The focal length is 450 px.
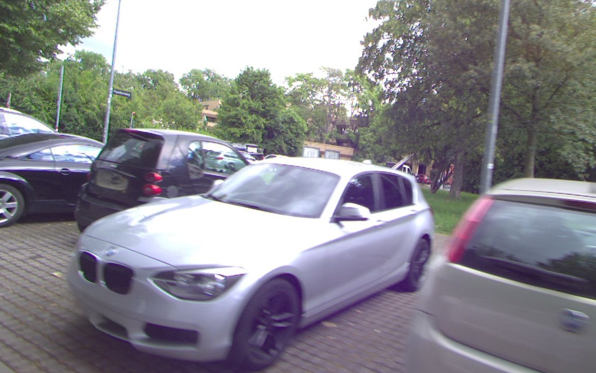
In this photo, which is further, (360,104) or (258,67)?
(360,104)

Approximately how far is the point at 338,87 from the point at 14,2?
6043 cm

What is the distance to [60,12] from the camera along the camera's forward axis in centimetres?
1256

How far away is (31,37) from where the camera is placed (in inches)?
495

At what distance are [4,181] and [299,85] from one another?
6912 cm

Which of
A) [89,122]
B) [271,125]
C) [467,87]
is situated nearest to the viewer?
[467,87]

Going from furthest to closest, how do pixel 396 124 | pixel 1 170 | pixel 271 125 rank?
1. pixel 271 125
2. pixel 396 124
3. pixel 1 170

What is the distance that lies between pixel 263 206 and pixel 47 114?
112 ft

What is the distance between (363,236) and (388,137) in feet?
68.7

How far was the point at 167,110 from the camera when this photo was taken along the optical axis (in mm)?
63742

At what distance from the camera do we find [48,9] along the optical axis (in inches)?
508

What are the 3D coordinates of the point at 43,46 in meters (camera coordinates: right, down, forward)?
(-6.87, -3.70, 12.92)

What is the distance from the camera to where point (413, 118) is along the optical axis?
22.7 meters

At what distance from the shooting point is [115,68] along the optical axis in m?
17.3

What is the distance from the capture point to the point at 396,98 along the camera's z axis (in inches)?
1036

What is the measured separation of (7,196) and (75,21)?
7620 millimetres

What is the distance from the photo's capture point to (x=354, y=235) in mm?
3870

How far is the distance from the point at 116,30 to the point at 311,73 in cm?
6323

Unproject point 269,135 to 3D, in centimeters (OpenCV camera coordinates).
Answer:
(-298, -542, 4987)

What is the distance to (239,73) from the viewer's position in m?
48.4

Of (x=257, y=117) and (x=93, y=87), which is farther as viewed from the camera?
(x=257, y=117)

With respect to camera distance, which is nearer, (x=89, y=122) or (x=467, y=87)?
(x=467, y=87)

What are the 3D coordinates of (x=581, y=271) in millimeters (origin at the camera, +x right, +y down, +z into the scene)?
(1990, 579, 2964)
